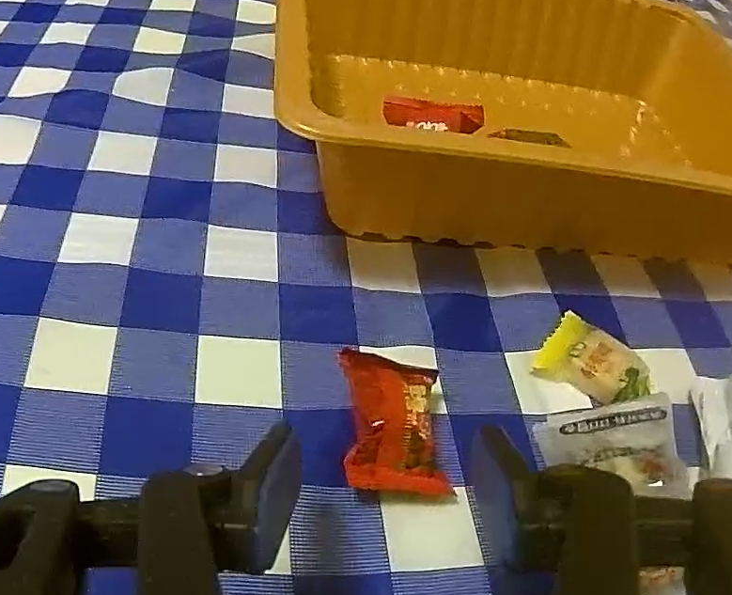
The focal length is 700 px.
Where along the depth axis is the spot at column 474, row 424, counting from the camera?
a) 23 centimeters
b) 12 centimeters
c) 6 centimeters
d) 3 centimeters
a
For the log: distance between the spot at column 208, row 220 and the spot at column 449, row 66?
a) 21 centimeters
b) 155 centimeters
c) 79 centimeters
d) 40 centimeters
a
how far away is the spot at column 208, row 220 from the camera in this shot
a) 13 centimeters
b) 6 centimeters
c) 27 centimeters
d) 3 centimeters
c
